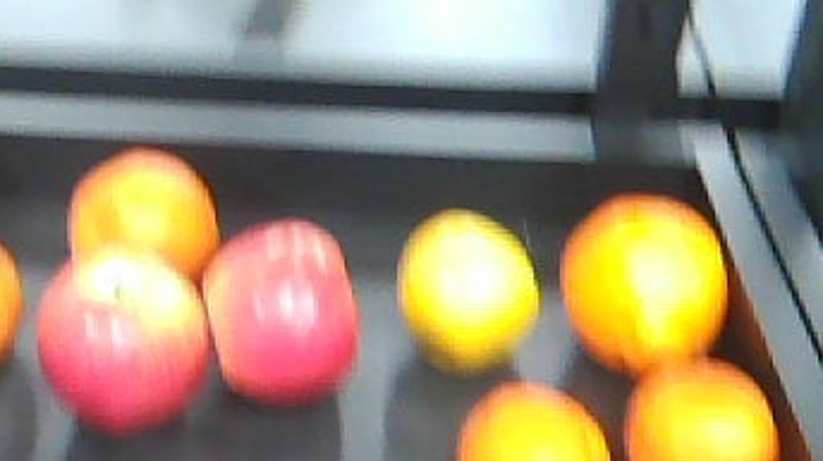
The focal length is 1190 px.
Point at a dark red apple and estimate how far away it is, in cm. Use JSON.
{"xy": [283, 316], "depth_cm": 62.6}
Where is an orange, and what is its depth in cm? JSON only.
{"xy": [534, 459], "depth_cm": 56.5}
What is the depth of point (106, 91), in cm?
89.9
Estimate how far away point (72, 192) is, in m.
0.836
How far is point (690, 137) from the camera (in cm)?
80.0
